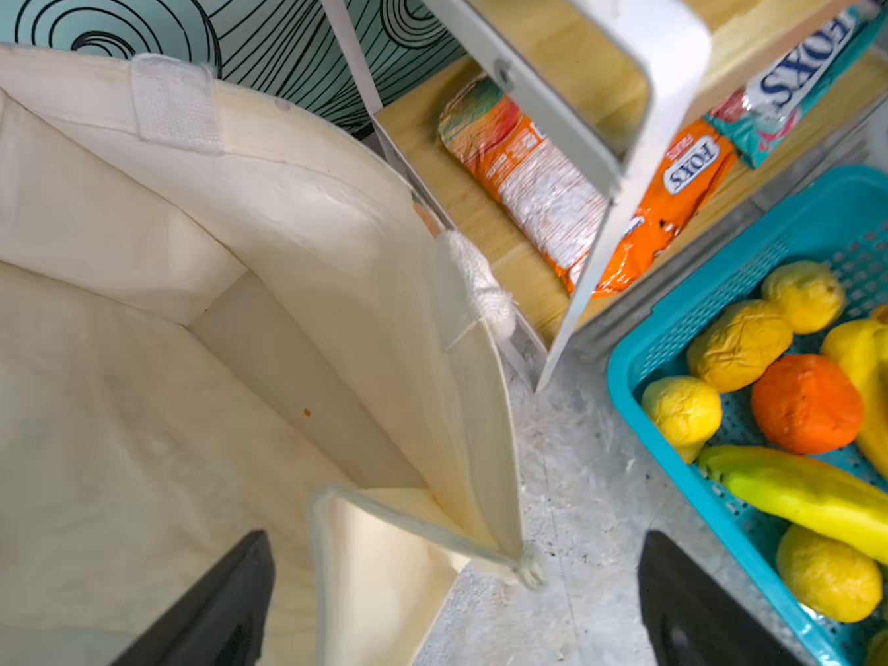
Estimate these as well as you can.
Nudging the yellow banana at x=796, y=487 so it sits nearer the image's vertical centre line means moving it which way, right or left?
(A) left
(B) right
A
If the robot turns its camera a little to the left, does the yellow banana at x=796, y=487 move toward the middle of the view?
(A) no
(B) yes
A
